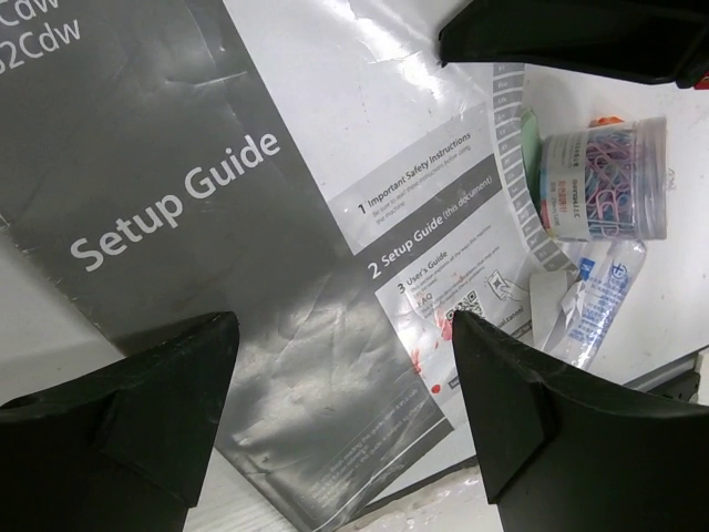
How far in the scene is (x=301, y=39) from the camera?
14.7 cm

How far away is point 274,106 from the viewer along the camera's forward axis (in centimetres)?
15.1

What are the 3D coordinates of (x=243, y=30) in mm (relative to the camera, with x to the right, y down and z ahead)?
(-37, -77, 137)

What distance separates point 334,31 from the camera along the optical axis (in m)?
0.151

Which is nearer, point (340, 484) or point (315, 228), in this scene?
point (315, 228)

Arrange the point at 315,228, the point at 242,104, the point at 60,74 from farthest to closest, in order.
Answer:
the point at 315,228, the point at 242,104, the point at 60,74

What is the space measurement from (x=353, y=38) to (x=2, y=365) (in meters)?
0.153

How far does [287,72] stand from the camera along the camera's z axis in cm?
14.9

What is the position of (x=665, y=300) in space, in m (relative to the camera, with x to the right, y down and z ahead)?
(0.277, 0.026, 0.386)

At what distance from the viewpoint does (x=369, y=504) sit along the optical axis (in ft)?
0.734

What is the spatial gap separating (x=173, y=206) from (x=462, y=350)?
0.341 feet

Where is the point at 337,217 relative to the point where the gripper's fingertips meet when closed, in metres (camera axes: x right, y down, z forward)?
(-0.002, -0.038, 0.024)

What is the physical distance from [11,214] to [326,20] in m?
0.114

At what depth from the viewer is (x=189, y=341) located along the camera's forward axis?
11.4 centimetres

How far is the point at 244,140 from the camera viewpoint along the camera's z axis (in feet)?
0.490

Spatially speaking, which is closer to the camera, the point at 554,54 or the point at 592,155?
the point at 554,54

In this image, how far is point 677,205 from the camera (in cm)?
36.0

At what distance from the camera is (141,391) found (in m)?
0.087

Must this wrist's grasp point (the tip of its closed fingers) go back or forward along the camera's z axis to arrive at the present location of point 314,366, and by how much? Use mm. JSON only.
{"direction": "forward", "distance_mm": 36}

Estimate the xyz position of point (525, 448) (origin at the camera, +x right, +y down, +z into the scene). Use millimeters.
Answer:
(33, 35, 85)

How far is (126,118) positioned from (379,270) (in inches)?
4.27

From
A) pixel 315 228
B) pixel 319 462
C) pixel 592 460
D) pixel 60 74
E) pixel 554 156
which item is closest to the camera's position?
pixel 592 460

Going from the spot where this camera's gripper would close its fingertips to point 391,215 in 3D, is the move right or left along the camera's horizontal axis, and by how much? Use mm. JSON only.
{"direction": "right", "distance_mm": 20}

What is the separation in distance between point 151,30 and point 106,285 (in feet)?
0.257

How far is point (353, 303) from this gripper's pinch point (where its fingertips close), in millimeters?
40

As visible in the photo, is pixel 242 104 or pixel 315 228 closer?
pixel 242 104

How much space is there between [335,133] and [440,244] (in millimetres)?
69
